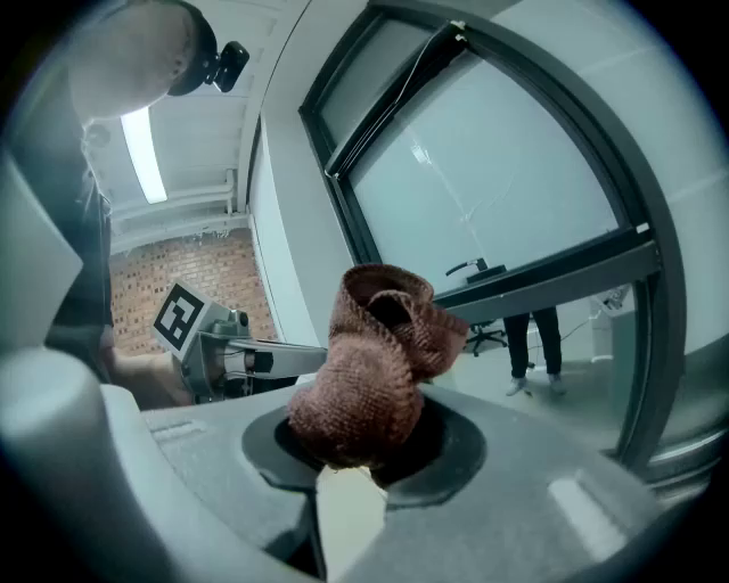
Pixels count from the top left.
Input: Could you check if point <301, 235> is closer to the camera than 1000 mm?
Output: yes
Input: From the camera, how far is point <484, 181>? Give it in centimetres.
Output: It's roughly 38.2 cm from the lens.
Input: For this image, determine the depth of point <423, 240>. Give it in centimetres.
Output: The camera is 58.8 cm from point <423, 240>.
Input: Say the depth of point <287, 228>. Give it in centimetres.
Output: It's roughly 65.5 cm from the lens.
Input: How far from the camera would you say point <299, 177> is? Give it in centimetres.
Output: Approximately 72.9 cm.
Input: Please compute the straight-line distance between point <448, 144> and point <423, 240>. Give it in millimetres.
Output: 343 mm
